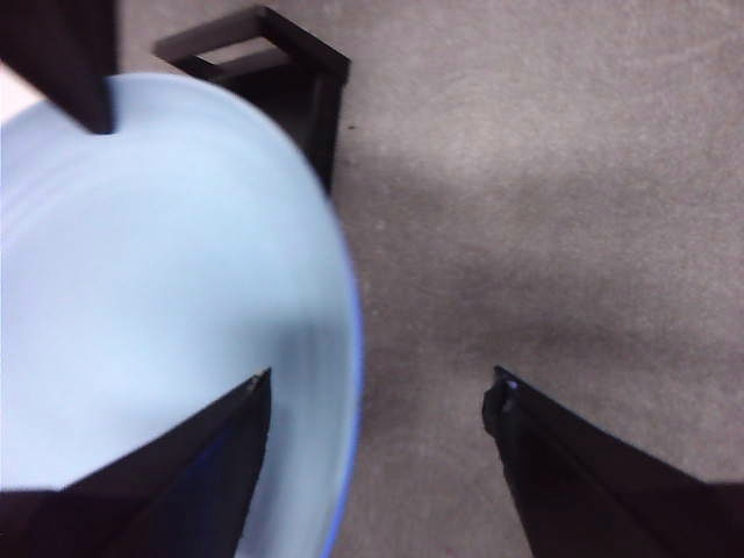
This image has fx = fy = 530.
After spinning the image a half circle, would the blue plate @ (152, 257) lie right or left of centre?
right

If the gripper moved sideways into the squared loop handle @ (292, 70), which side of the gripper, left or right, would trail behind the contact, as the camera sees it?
right

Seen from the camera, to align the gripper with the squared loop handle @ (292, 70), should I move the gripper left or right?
left

